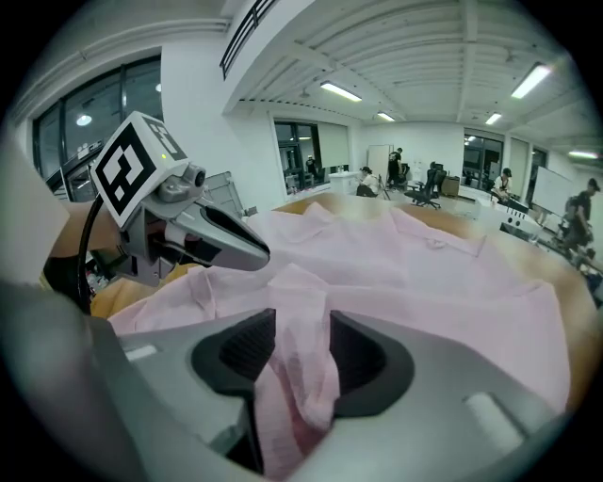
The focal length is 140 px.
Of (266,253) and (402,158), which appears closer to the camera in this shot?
(266,253)

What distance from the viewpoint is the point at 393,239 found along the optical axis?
21.9 cm

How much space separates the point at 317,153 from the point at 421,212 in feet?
16.324

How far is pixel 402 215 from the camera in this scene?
259 mm

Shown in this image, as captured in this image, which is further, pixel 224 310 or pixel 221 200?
pixel 221 200

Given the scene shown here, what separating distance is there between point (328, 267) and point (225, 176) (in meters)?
3.251

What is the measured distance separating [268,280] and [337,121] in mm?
5906

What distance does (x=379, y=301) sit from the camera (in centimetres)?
13.5

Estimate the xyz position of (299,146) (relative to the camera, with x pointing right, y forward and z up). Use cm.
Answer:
(-11.1, 383.2, 288.3)

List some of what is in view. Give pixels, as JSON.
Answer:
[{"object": "shirt", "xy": [299, 357]}]

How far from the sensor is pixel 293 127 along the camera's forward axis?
3.554 meters

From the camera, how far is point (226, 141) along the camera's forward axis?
2.432 meters

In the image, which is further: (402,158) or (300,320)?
(402,158)

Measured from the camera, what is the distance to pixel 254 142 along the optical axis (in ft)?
9.251

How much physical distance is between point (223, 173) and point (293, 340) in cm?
332.4

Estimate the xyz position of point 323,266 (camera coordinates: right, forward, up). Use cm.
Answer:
(3.0, 19.8, -3.6)

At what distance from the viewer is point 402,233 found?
0.243 meters

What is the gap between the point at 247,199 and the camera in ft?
10.283
